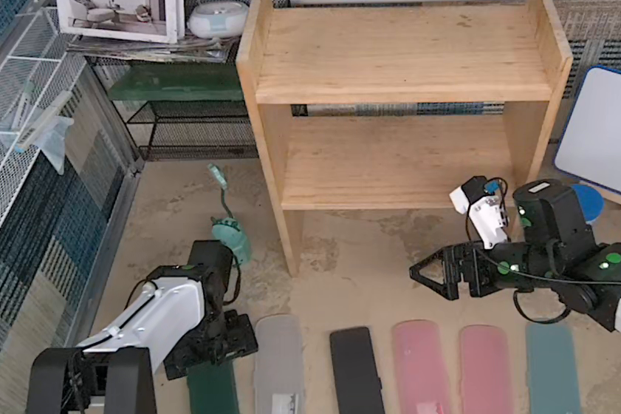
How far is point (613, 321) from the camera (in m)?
0.57
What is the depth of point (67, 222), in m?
1.03
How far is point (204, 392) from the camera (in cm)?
87.3
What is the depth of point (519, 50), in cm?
76.0
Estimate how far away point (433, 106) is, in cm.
119.5
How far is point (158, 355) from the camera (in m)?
0.55
